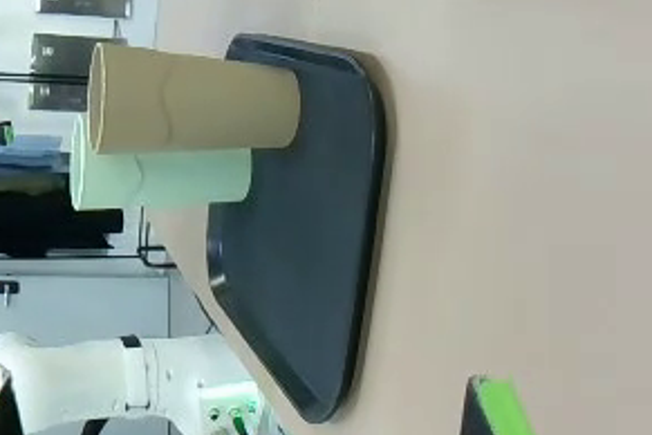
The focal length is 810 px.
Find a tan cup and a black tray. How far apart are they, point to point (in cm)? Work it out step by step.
Tan cup: at (155, 99), depth: about 58.8 cm
Black tray: at (290, 250), depth: about 63.6 cm
Offset across the image: about 15.2 cm
Depth offset = 63.6 - 58.8 = 4.8 cm
Distance = sqrt(offset across the image^2 + depth offset^2) = sqrt(15.2^2 + 4.8^2) = 15.9 cm
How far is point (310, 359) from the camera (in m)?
0.59
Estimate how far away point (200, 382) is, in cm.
107.3
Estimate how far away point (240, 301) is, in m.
0.74
